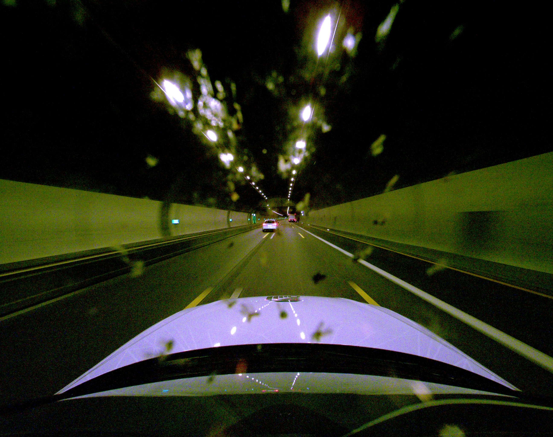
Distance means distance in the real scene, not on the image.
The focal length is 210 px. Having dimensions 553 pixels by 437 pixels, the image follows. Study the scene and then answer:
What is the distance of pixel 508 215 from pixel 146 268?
11.1 m

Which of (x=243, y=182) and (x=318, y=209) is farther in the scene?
(x=318, y=209)

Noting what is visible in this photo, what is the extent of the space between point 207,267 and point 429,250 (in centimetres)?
869

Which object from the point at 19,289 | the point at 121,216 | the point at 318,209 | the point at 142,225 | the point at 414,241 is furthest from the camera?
the point at 318,209

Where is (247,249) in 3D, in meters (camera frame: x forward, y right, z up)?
(10.44, -1.65, -1.59)

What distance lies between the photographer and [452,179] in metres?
8.05

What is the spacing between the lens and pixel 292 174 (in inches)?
1151

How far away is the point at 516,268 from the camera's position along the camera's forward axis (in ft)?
18.1

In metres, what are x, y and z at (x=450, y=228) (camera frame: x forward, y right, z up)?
(8.27, 6.80, -0.43)

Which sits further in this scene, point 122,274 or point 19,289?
point 122,274

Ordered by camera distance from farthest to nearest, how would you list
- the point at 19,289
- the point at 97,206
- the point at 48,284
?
1. the point at 97,206
2. the point at 48,284
3. the point at 19,289

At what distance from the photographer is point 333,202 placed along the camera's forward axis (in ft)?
87.7

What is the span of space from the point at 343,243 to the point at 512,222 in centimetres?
689

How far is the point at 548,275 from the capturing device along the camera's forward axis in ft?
15.8

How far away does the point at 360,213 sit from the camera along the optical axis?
18249 mm

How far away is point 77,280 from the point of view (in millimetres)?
4604

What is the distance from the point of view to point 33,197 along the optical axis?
27.2 ft

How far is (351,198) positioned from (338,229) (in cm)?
560

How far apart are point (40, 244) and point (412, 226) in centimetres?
1688

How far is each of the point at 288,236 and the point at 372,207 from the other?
7088 millimetres

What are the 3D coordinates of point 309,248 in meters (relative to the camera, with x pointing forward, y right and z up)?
(10.30, 1.45, -1.56)

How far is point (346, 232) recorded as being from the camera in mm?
20000

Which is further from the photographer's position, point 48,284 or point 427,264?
point 427,264
